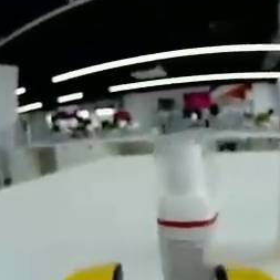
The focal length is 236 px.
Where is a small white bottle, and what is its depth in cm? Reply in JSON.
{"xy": [185, 237], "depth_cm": 10.8}
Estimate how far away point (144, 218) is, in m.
0.325
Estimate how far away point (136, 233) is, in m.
0.279
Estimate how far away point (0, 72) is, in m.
3.504
